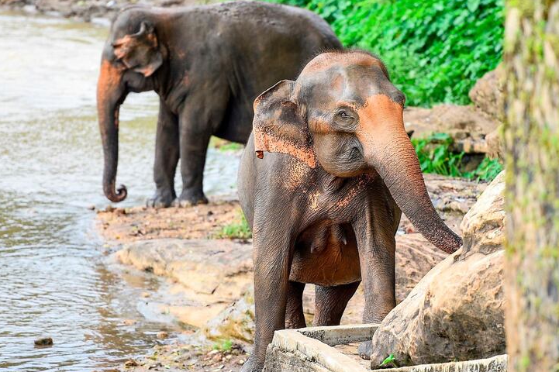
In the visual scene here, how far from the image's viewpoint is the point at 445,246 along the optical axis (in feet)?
27.6

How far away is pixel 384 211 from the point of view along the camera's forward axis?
9.49 metres

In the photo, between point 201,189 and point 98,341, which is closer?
point 98,341

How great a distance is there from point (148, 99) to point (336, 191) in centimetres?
2423

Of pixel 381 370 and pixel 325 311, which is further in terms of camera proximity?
pixel 325 311

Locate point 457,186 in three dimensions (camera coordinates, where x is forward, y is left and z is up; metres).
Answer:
(17.23, -1.40, 0.00)

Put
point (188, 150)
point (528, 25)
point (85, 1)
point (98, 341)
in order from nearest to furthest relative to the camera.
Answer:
1. point (528, 25)
2. point (98, 341)
3. point (188, 150)
4. point (85, 1)

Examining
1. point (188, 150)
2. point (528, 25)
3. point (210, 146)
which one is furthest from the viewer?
point (210, 146)

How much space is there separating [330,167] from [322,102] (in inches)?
11.1

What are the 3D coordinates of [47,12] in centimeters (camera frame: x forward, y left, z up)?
(5151, 544, 406)

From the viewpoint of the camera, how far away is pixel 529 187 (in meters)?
4.16

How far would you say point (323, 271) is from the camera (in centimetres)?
1022

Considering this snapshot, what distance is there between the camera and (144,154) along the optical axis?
25.5 meters

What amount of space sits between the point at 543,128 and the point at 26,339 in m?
9.54

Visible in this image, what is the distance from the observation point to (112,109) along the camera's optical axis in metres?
20.0

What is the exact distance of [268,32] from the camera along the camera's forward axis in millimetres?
20332

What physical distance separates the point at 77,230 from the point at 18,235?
30.7 inches

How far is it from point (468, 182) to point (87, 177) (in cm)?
680

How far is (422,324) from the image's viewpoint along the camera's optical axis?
7.06m

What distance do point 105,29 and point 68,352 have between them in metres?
34.1

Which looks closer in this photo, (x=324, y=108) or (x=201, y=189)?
(x=324, y=108)

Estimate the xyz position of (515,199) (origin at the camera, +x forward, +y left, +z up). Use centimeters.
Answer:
(435, -47, -3)

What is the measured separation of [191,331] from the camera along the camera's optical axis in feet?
45.5
